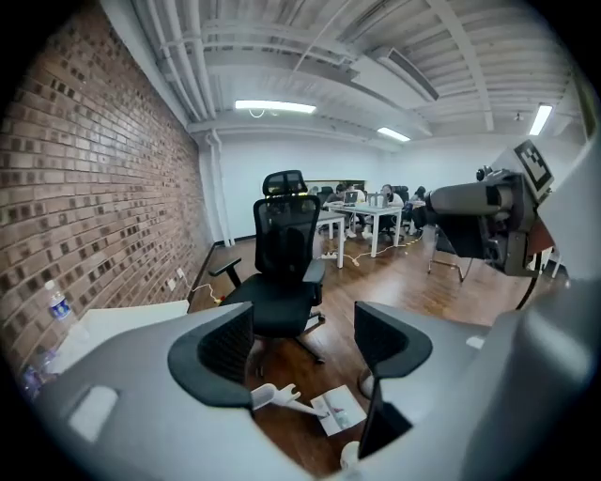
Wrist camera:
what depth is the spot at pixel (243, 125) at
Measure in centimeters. 210.3 cm
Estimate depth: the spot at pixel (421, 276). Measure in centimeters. 147.1 cm
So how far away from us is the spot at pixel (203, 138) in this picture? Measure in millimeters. 2320 mm
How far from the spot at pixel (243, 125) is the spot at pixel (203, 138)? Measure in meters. 1.081 m
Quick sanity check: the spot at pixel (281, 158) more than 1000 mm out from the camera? yes
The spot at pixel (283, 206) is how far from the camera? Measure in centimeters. 100.1 cm
